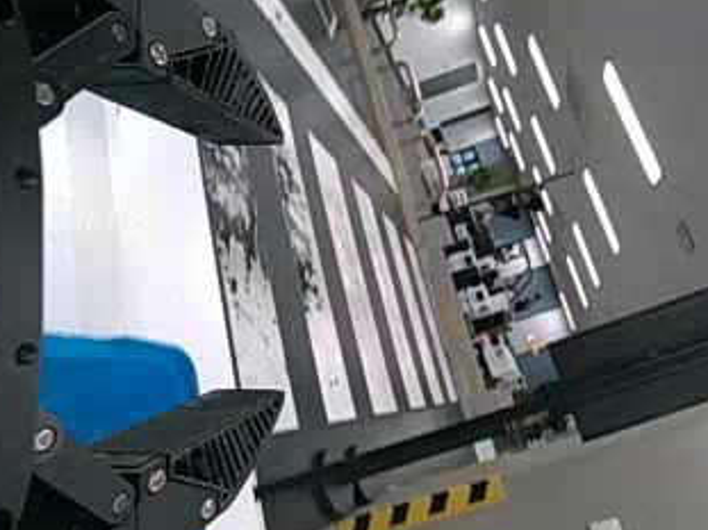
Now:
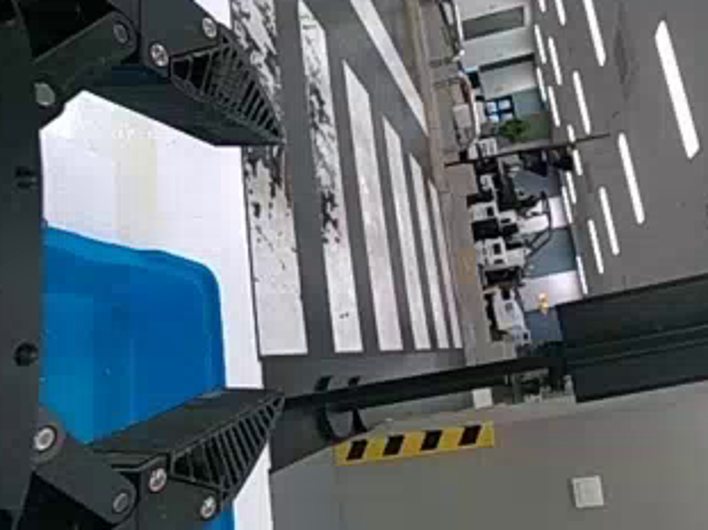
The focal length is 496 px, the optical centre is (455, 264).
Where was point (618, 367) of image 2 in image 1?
[619, 399]
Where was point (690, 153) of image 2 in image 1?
[654, 180]
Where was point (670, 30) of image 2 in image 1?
[616, 68]
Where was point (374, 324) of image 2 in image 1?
[365, 388]
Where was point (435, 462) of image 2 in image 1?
[446, 525]
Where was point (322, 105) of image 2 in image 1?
[290, 175]
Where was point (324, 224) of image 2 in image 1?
[304, 291]
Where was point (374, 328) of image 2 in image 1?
[366, 393]
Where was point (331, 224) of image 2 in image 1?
[310, 291]
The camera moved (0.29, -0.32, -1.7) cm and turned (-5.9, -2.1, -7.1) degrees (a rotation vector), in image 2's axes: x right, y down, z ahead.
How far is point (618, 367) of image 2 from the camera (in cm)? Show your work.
In image 1: (619, 399)
Lens distortion: small
With the camera's turn undone = (619, 399) rotated by (5.9, 2.1, 7.1) degrees = (620, 367)
Disparity in x = 620 - 618 = 2 px, too small to triangulate
Depth by eye ≈ 164.1 cm
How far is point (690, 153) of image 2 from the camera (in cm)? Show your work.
In image 1: (654, 180)
Lens distortion: small
With the camera's turn undone = (654, 180) rotated by (5.9, 2.1, 7.1) degrees = (692, 152)
Disparity in x = 692 - 690 = 2 px, too small to triangulate
Depth by eye ≈ 402.1 cm
